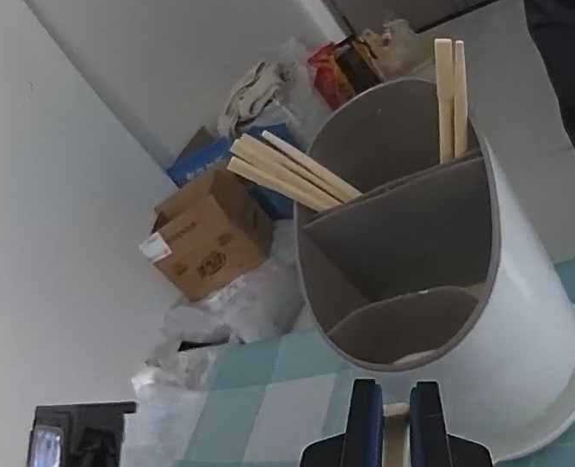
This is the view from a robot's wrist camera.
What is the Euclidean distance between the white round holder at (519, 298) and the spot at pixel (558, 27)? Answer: roughly 26.9 centimeters
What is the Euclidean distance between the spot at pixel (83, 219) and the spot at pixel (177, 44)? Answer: roughly 77.1 centimeters
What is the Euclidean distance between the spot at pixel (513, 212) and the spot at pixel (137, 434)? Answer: roughly 103.0 centimeters
